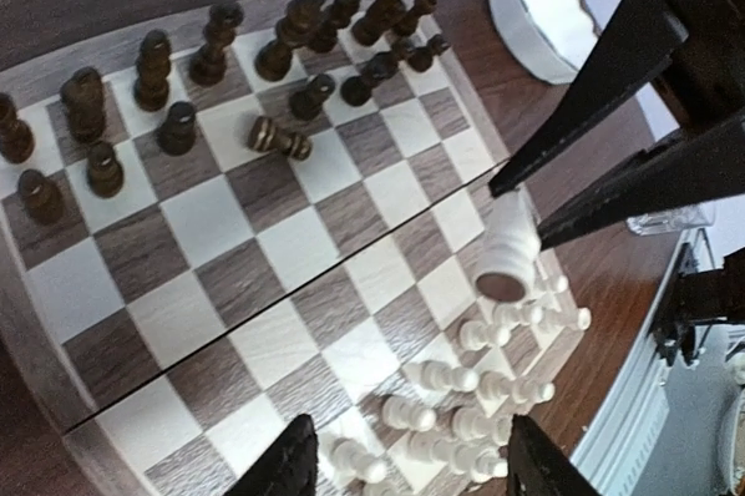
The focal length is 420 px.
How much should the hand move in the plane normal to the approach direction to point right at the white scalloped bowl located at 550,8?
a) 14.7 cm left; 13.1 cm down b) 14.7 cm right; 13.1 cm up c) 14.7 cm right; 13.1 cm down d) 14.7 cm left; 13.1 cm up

b

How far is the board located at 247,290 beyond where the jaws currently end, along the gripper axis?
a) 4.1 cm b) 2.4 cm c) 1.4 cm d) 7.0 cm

d

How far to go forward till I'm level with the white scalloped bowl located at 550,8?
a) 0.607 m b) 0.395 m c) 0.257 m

b

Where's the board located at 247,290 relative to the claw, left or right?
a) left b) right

a

